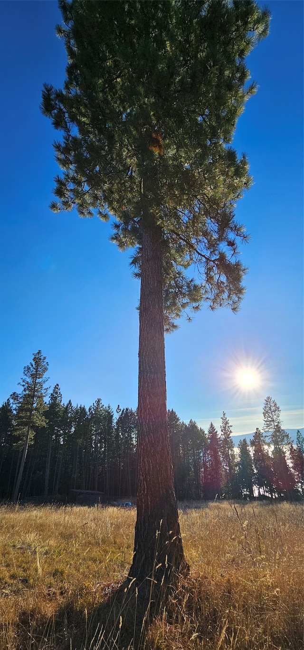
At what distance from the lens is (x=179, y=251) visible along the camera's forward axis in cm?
685

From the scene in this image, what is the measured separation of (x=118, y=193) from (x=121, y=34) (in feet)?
8.47

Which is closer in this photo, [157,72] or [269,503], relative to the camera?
[157,72]

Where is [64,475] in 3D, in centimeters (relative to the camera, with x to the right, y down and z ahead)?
(-1317, 2263, 4131)

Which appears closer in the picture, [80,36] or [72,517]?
[80,36]

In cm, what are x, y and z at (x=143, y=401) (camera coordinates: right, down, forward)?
(-14, 120, 430)

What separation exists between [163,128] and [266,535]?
25.7 ft

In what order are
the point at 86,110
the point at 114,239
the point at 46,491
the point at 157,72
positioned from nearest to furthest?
1. the point at 157,72
2. the point at 86,110
3. the point at 114,239
4. the point at 46,491

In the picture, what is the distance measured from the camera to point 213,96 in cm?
468

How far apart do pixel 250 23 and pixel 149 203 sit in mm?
3359

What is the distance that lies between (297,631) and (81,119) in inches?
305

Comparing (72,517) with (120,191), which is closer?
(120,191)

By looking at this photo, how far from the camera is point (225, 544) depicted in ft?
16.0

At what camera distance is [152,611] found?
2836 mm

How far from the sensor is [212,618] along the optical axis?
8.77 ft

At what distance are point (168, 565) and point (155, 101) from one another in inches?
273

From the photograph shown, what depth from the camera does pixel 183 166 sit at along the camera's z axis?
486cm

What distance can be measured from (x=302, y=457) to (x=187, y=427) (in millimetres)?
17532

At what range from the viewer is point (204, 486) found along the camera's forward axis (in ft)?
152

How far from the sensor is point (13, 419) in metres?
24.1

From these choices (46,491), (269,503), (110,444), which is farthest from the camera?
(110,444)

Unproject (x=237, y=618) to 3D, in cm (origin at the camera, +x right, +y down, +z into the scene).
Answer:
(79, 271, 253)

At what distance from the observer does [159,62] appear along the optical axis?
4.36 m
